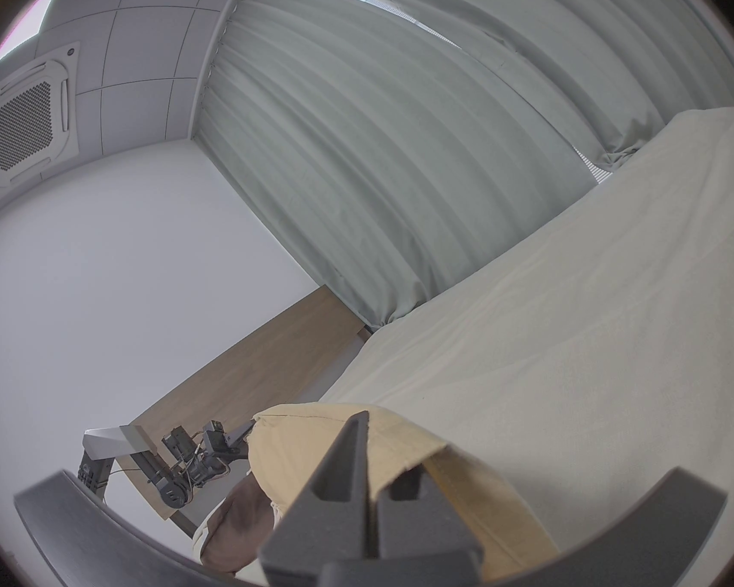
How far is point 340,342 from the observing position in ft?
4.316

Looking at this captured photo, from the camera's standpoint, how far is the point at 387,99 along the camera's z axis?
30.88 inches

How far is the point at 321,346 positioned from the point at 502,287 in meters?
0.983

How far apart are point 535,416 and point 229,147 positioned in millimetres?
2128

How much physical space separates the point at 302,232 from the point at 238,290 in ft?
1.779

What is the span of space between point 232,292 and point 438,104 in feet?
4.572

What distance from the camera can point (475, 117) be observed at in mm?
666

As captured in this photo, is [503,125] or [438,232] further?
[438,232]

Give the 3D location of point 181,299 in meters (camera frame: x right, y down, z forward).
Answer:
(-1.010, 0.026, 0.998)

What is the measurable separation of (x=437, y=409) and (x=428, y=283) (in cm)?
83.6

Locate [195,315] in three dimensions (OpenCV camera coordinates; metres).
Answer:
(-0.910, 0.112, 1.002)

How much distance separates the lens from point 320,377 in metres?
1.139

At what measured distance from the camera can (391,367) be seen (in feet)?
2.361

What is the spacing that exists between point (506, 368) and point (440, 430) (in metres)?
0.147

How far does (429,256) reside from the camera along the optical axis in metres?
1.079

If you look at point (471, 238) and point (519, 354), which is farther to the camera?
point (471, 238)

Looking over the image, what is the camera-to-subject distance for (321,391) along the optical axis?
1100 mm

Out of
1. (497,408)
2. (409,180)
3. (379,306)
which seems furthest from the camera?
(379,306)

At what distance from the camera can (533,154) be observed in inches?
24.77

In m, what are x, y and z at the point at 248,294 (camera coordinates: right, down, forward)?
(-0.705, 0.003, 1.238)

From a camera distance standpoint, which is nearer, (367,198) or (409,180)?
(409,180)

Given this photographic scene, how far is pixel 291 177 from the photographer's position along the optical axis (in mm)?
1245

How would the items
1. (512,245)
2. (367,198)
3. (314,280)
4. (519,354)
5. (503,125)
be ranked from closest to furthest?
(519,354) < (503,125) < (512,245) < (367,198) < (314,280)
